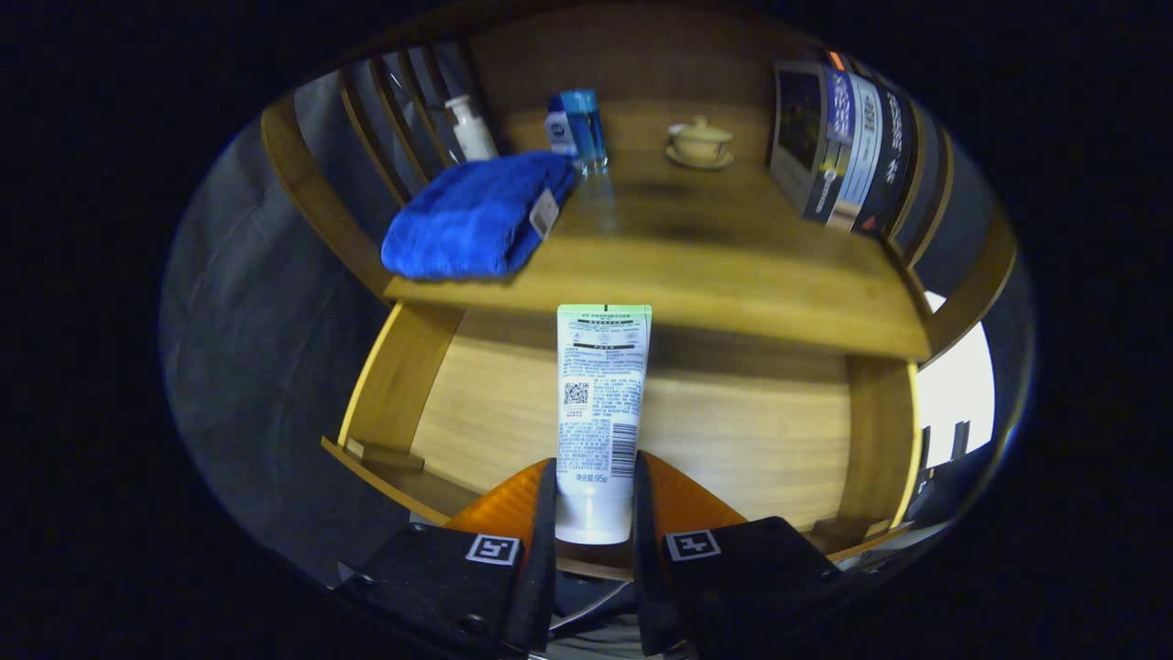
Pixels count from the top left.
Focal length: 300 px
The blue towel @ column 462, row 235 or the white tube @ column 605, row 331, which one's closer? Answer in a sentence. Of the two, the white tube @ column 605, row 331 and the blue towel @ column 462, row 235, the one nearest the camera is the white tube.
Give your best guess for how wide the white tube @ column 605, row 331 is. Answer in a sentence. A gripper closing on the white tube @ column 605, row 331 needs an opening of about 3.4 cm.
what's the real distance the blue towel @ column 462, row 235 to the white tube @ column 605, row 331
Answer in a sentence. The vector from the blue towel @ column 462, row 235 to the white tube @ column 605, row 331 has a length of 16.4 cm.
